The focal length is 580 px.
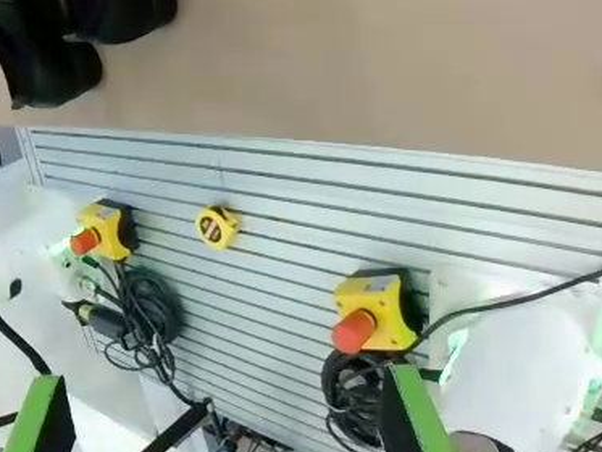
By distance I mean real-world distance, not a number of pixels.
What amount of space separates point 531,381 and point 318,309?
0.317 meters

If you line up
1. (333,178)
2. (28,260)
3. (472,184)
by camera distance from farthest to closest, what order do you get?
1. (28,260)
2. (333,178)
3. (472,184)

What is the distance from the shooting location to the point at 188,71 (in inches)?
20.56

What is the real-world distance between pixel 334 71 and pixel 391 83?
0.157ft

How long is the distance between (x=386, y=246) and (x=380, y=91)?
0.269 m

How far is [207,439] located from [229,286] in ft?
1.142

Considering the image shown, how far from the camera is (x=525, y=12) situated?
0.338 m

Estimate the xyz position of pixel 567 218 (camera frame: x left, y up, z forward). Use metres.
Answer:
(-0.256, 0.006, 0.525)

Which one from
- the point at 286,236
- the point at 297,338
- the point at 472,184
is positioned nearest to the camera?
the point at 472,184

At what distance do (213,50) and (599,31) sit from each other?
318mm

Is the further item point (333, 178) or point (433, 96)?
point (333, 178)

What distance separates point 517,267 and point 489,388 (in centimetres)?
12.5

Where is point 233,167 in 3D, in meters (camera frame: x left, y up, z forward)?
(0.086, 0.076, 0.747)

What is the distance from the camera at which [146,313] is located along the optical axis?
980 millimetres

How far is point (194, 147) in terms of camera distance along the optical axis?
77.0 centimetres

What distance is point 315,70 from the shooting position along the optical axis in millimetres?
449

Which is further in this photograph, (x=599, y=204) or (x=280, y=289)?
(x=280, y=289)

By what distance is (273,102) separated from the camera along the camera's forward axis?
0.486 meters

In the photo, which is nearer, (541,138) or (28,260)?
(541,138)

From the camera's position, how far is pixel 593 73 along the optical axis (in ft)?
1.089

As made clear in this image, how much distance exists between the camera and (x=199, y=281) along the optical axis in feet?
2.956

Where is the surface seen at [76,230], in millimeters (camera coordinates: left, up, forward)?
(387, -8, 965)

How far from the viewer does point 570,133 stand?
359 mm
